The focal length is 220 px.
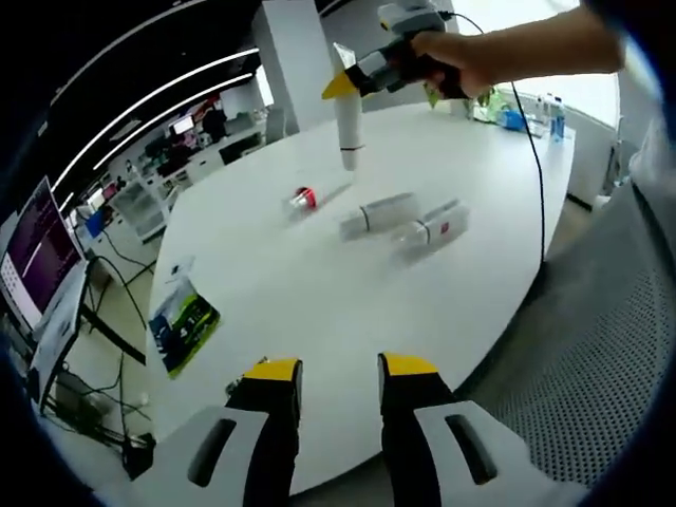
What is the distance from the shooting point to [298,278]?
27.1 centimetres

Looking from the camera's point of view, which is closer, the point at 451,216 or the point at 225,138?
the point at 451,216

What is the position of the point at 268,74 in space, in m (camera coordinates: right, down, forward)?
(-1.012, -2.475, 2.237)

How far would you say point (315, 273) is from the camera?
0.272 metres

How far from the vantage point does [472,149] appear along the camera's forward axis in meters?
0.485

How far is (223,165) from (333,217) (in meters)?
2.166

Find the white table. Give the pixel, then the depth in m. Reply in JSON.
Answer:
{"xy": [317, 307], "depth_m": 0.233}

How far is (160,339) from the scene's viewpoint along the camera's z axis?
0.753ft

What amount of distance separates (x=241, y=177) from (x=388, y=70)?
0.635 metres

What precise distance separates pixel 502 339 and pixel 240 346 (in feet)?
0.872

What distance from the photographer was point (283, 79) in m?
2.108

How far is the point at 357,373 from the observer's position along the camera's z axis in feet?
0.565

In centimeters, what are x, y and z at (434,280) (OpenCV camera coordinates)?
(9.9, 2.9, 22.5)

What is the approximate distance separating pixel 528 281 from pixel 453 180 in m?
0.256

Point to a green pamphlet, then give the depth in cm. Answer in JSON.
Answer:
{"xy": [182, 325], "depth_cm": 24.3}

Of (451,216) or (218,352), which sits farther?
(451,216)

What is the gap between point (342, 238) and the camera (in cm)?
31.1

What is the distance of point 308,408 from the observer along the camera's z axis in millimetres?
155

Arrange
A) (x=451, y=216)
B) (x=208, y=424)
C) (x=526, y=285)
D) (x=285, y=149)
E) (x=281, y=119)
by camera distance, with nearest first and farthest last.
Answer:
(x=208, y=424) → (x=526, y=285) → (x=451, y=216) → (x=285, y=149) → (x=281, y=119)
